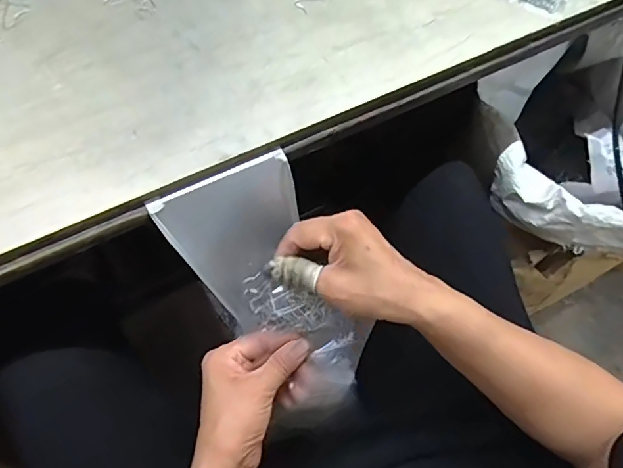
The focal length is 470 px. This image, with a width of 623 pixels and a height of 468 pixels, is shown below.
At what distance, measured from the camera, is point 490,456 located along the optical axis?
0.448m

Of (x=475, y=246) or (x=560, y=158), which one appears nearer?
(x=475, y=246)

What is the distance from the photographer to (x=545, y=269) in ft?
2.139

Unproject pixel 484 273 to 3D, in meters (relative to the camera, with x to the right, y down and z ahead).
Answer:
(0.185, 0.042, 0.505)

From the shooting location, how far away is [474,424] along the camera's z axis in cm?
46.2

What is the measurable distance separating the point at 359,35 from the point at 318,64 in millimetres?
48

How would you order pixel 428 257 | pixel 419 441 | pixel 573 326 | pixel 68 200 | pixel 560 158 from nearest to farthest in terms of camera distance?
1. pixel 68 200
2. pixel 419 441
3. pixel 428 257
4. pixel 560 158
5. pixel 573 326

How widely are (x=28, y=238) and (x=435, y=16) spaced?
394 millimetres

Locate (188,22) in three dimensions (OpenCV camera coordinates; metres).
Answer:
(-0.110, -0.190, 0.424)

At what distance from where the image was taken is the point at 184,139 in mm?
384

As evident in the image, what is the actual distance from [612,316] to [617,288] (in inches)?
2.81

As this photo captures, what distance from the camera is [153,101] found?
39.4cm

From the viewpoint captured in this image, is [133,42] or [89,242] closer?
[89,242]

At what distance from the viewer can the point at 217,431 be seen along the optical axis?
0.347 m

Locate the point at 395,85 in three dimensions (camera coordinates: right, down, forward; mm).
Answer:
(74, -130, 413)

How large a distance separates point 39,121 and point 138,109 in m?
0.080

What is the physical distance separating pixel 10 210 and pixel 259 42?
24.4 cm

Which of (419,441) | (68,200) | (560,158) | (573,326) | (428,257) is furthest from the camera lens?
(573,326)

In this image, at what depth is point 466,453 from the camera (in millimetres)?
453

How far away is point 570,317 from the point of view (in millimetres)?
1133

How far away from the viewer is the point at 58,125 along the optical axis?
382 mm

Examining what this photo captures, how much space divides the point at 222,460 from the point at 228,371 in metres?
0.063

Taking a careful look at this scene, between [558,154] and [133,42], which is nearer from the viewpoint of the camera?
[133,42]
